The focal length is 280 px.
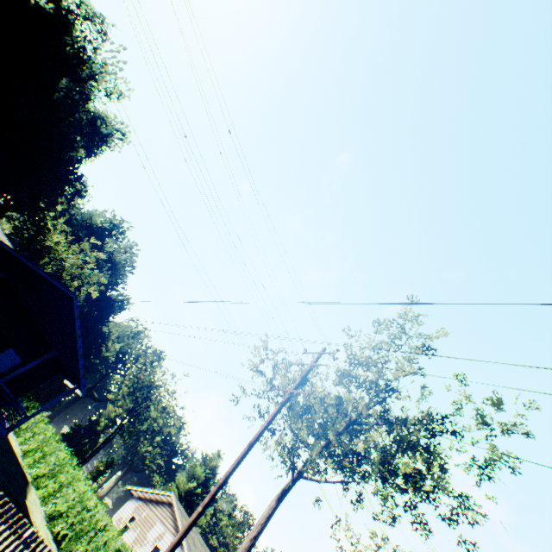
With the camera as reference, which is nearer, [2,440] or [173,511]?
[2,440]

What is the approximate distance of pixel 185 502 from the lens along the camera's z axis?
204 feet

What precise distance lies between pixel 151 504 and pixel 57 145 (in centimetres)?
4678

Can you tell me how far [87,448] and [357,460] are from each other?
54183 mm

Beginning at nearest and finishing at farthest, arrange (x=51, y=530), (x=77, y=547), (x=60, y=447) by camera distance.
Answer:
(x=77, y=547)
(x=51, y=530)
(x=60, y=447)

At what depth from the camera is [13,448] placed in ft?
69.9

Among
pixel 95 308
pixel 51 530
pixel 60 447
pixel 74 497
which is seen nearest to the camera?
pixel 51 530

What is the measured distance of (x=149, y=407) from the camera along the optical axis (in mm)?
56281

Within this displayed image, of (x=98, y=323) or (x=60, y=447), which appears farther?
(x=98, y=323)

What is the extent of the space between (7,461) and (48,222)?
46.7m

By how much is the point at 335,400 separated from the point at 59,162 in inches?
2130

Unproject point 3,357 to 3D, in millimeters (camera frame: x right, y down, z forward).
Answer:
(-17654, 5288, 17906)

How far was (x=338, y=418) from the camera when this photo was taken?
1583cm

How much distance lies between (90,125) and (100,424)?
70080 millimetres

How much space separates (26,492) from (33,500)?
731mm

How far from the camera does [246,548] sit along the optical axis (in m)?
14.2

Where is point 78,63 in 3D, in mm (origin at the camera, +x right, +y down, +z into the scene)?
(-29120, -31414, 40781)

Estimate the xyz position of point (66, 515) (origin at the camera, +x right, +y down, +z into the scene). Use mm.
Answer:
(-12113, 13861, 15984)

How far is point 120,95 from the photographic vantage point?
52.8m

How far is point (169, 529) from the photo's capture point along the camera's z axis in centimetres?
2514

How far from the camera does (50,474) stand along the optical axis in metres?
19.8

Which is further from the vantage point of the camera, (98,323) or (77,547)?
(98,323)

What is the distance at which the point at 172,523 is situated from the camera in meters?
25.5
